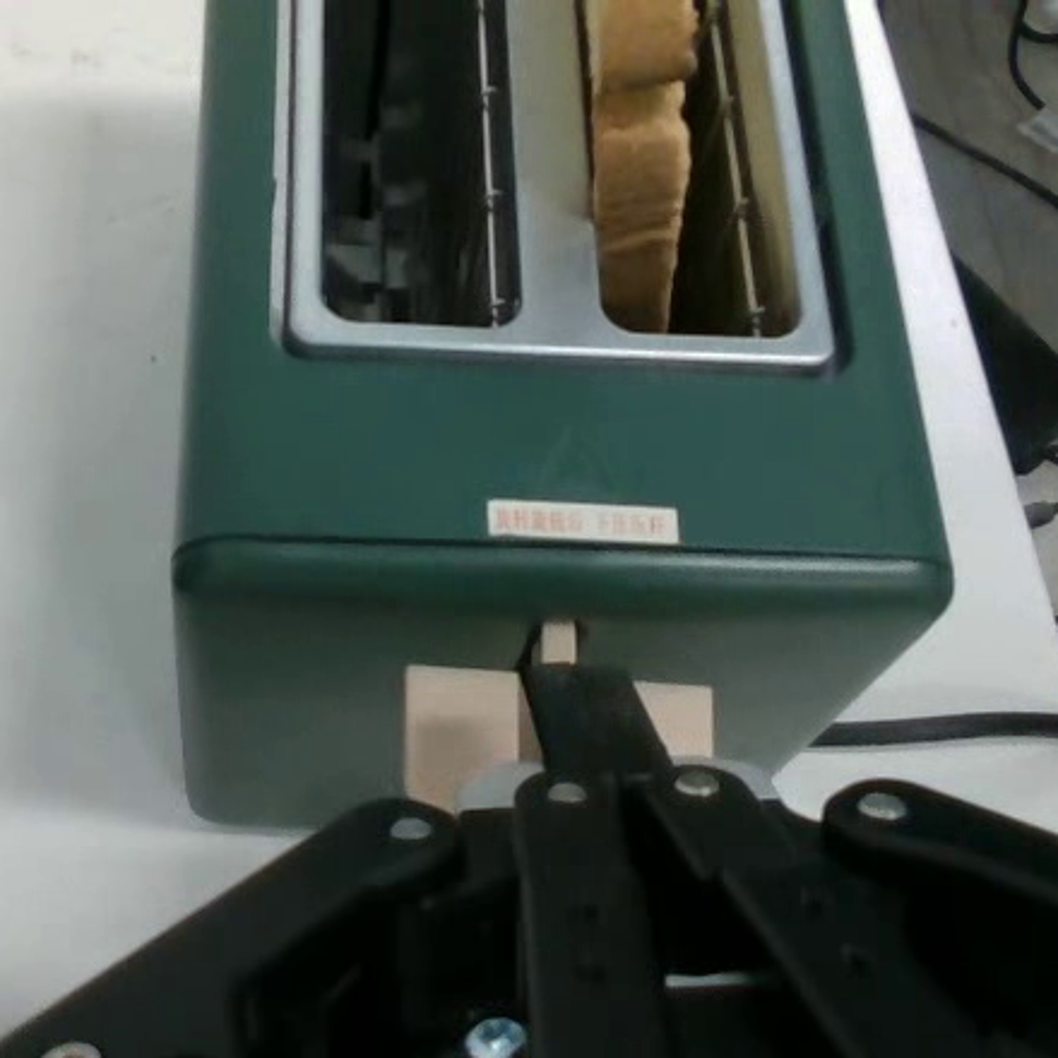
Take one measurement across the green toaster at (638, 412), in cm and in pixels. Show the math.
Physical size ≈ 12.1 cm
Edges: (186, 412), (919, 412)
Size in pixels = 919 − 186 = 733 px
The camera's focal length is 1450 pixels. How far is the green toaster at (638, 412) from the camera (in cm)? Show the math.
Depth = focal length × physical size ÷ size in pixels = 1450 × 12.1 ÷ 733 = 23.9 cm
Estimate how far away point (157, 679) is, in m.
0.383
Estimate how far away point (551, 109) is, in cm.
26.4
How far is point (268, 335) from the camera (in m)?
0.239
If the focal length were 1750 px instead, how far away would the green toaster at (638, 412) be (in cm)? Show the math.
Depth = focal length × physical size ÷ size in pixels = 1750 × 12.1 ÷ 733 = 28.9 cm
